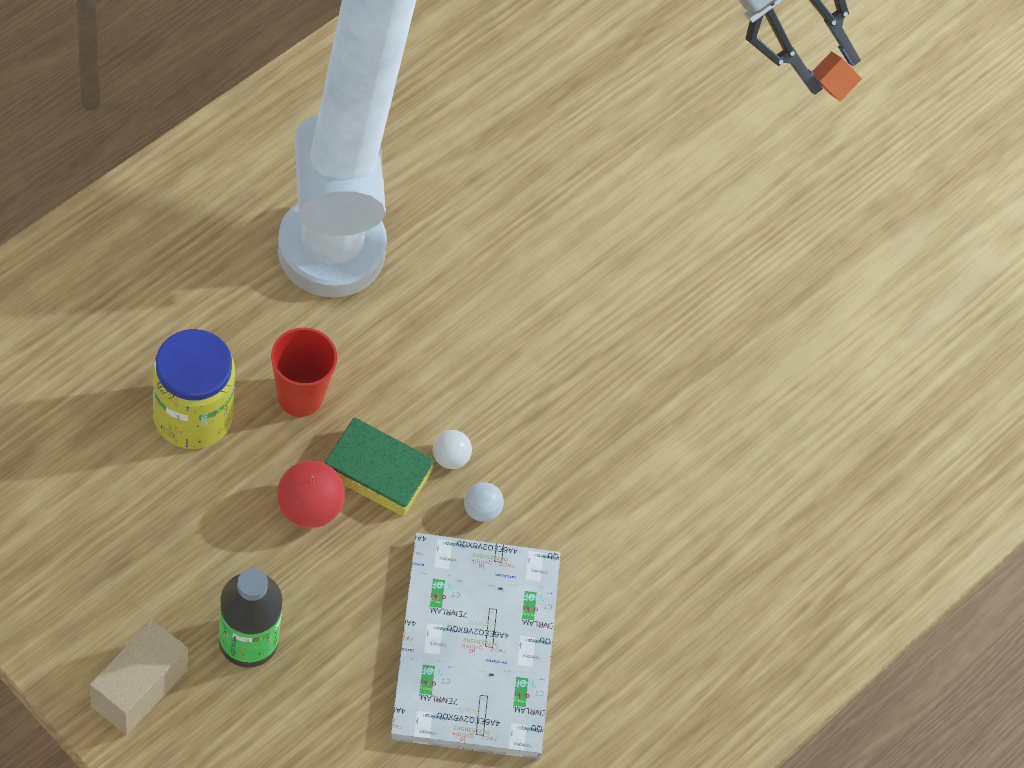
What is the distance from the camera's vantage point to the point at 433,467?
114.93 inches

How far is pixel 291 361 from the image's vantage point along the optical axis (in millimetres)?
2916

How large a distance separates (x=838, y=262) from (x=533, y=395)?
40.9 centimetres

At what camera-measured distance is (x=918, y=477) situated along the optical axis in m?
2.983

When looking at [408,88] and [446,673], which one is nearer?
[446,673]

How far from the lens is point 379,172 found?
2.866 metres

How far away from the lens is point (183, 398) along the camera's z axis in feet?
9.169

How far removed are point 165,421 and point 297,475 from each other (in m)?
0.157

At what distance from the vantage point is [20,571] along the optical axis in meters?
2.807

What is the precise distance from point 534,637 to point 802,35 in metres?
0.882

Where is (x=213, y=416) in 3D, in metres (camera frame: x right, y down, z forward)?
(-0.318, 0.035, 2.836)

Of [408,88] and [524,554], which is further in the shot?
[408,88]

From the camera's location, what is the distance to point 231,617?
2692 mm

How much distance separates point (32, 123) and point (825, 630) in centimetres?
153.6

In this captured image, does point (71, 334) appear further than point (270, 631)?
Yes

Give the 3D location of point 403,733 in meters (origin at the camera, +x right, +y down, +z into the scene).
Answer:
(-0.112, 0.361, 2.752)

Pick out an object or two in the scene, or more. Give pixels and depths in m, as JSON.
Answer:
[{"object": "bottle", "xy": [250, 618], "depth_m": 2.686}, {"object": "sponge", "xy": [380, 466], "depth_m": 2.880}]

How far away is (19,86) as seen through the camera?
12.641 ft
